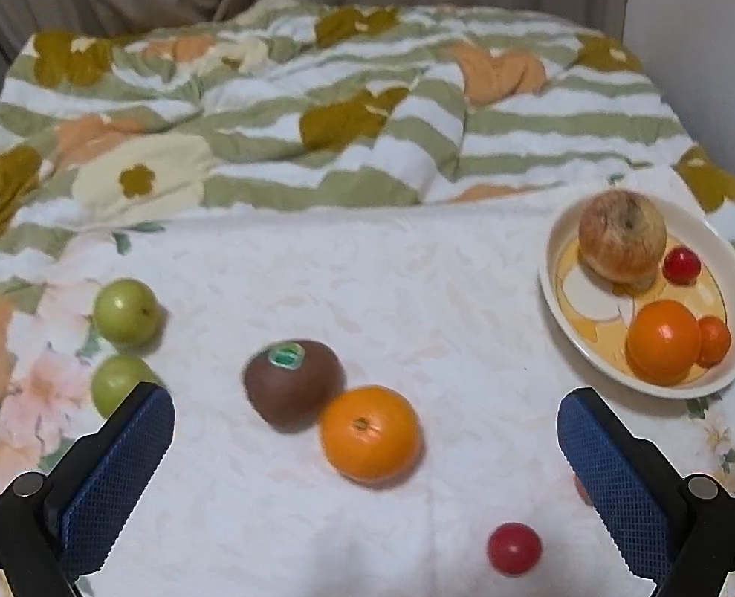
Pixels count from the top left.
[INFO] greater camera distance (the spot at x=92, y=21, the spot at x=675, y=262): The spot at x=92, y=21.
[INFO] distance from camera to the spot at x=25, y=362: 33 cm.
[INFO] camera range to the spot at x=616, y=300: 32 cm.
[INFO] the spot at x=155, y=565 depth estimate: 24 cm.
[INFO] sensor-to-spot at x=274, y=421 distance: 28 cm.
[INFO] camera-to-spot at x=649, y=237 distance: 29 cm.
